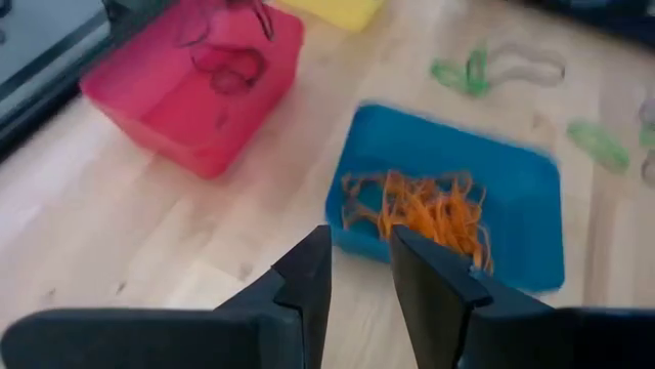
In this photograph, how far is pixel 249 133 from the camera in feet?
1.086

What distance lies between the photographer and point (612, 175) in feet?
1.214

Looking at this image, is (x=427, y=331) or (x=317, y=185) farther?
(x=317, y=185)

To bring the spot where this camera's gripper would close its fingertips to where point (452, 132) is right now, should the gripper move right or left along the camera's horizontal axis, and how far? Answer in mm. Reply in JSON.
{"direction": "right", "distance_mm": 100}

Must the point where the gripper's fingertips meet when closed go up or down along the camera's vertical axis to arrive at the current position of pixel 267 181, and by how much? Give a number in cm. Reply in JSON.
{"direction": "up", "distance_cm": 2.5}

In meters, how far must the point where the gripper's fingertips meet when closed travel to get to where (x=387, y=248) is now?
0.140

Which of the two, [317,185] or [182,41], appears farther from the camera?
[182,41]

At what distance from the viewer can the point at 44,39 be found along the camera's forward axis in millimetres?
1520

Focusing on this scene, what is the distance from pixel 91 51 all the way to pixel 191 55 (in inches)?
4.08

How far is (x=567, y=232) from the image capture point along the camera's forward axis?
33.2cm

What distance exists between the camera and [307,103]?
0.374 metres

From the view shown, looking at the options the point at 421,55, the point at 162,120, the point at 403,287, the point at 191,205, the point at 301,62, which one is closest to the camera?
the point at 403,287

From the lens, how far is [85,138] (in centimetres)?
32.4

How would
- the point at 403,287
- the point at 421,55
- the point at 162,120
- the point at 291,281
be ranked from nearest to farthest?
the point at 291,281
the point at 403,287
the point at 162,120
the point at 421,55

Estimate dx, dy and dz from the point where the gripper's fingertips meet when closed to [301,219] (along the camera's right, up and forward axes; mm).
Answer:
(-37, -11, 201)

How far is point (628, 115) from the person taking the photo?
416mm

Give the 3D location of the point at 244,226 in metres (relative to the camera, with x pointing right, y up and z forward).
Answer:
(-0.078, -0.035, 0.301)

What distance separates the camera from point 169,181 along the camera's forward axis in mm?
313

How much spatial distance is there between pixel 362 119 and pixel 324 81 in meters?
0.114

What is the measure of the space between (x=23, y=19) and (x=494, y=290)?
89.20 inches

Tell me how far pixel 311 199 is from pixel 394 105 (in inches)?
6.14

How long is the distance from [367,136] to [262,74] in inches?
6.00

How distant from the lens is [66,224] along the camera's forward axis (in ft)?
0.936

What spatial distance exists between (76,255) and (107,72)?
0.160 metres

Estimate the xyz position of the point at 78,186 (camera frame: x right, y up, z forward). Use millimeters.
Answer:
(-232, 2, 302)

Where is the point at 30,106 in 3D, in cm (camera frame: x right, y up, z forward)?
(-28.9, 7.9, 31.6)

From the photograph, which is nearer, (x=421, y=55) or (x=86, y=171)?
(x=86, y=171)
